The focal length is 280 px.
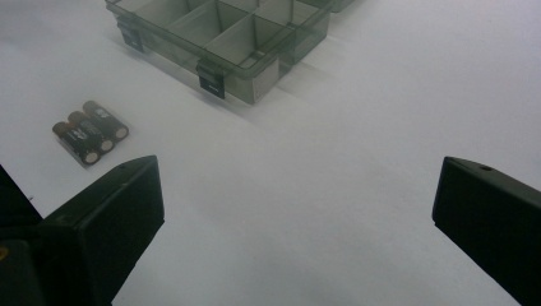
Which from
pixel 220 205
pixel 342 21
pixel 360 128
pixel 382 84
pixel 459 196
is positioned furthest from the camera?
pixel 342 21

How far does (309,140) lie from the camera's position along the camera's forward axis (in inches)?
8.83

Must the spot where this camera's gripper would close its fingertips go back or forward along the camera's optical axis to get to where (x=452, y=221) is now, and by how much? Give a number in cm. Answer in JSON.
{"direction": "back", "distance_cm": 2.8}

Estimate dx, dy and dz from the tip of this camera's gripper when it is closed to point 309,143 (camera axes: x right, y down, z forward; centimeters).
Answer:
(2.3, -1.4, 11.0)

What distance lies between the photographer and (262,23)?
9.92 inches

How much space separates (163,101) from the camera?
0.843ft

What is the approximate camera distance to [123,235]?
68mm

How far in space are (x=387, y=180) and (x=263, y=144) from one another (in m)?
0.097

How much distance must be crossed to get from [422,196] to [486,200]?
0.434ft

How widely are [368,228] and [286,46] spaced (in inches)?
6.06

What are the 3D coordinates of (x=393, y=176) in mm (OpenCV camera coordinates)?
(91, 18, 204)

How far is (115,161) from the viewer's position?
8.80 inches

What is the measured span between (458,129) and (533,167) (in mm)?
55

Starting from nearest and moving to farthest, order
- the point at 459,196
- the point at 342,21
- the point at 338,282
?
the point at 459,196 → the point at 338,282 → the point at 342,21

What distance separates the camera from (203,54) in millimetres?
227

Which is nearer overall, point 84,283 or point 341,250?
point 84,283

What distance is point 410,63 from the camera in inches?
10.51

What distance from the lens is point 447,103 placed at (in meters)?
0.238

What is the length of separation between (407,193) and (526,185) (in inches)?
5.15

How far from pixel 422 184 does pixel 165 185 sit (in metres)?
0.190

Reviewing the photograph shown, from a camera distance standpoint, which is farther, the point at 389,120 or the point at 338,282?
the point at 389,120

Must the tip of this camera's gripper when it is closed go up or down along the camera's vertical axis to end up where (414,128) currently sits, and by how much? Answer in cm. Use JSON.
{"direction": "up", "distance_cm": 2.7}

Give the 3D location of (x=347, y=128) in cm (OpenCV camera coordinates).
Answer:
(6.4, -2.0, 22.9)

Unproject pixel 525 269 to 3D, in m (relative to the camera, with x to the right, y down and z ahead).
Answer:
(0.060, 0.027, 0.065)

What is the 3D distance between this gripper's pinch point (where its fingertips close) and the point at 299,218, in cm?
8.8

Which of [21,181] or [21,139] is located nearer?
[21,181]

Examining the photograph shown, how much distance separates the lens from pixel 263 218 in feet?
0.628
